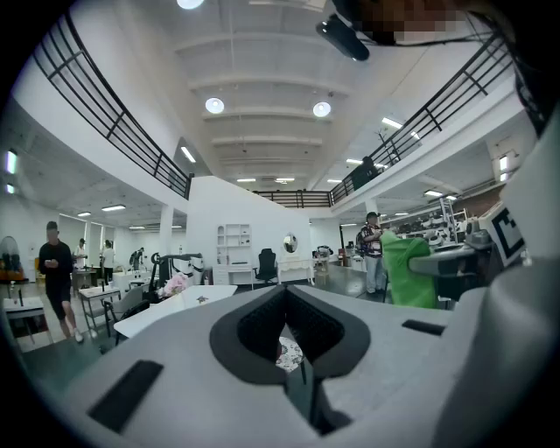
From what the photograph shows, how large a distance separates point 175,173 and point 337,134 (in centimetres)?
612.9

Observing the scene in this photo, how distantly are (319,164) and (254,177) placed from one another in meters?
4.07

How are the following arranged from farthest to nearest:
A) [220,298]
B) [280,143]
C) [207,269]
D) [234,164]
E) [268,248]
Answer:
[234,164] → [280,143] → [268,248] → [207,269] → [220,298]

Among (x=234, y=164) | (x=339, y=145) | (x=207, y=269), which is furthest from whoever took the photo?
(x=234, y=164)

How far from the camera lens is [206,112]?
380.4cm

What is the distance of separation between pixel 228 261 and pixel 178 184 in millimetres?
3093

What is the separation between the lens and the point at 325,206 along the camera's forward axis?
5.99m

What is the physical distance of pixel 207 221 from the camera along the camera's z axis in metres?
3.63

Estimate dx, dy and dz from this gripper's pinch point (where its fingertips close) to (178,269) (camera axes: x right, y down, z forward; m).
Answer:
(-2.139, 0.913, 2.108)

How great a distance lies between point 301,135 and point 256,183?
4241 millimetres

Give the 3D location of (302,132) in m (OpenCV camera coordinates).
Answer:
(0.938, -4.113, 5.328)

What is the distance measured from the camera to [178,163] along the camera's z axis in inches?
181.27

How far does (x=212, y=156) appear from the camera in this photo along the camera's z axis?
17.699 ft

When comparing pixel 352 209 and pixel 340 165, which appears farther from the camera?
pixel 340 165

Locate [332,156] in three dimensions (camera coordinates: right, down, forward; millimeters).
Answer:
(2323, -3008, 5416)

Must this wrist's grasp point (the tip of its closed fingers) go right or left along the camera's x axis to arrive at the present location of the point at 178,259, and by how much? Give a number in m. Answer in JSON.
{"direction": "left", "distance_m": 2.154}

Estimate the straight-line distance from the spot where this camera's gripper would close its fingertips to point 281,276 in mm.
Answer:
3906

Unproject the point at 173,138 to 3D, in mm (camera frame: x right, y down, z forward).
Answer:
(-3230, -2502, 2885)

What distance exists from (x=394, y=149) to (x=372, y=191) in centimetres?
132.4

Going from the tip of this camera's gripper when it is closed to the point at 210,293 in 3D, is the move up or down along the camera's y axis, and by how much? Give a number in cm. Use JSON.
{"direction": "down", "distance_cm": 67.9}

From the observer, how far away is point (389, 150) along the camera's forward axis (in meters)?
2.96

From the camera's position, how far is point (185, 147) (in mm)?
4414

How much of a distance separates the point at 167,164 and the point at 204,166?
2462 mm

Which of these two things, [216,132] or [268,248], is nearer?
[268,248]

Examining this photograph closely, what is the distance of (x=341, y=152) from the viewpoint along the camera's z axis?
495.0cm

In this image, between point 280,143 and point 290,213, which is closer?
point 290,213

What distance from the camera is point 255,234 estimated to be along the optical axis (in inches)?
149.39
